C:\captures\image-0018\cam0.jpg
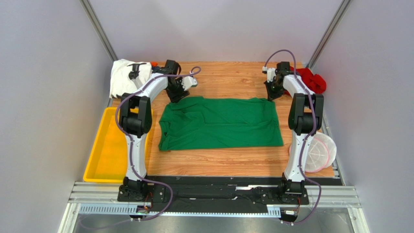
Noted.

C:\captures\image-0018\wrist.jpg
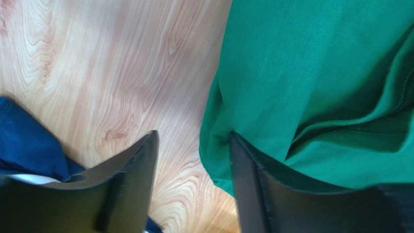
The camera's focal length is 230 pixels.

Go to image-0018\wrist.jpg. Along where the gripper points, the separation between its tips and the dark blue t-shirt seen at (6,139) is 0.9 inches.
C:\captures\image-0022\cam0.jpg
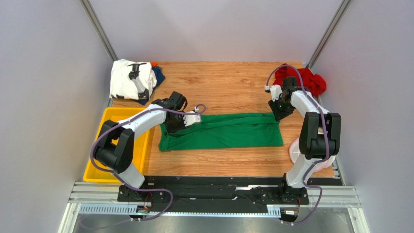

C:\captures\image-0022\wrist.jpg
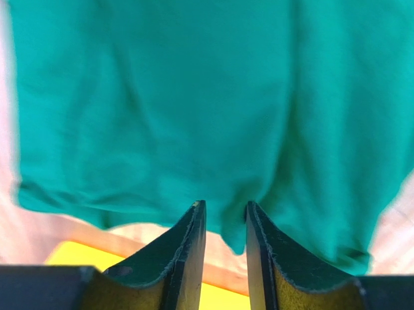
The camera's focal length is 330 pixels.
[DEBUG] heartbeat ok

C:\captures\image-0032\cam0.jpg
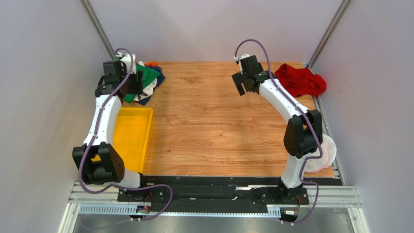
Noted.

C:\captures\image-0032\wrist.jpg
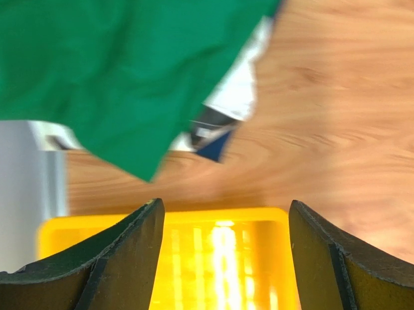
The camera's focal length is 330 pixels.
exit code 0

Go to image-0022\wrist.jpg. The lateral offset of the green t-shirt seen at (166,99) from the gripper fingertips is 1.1 inches to the left.
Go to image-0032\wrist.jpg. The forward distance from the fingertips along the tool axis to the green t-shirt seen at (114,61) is 5.7 inches.
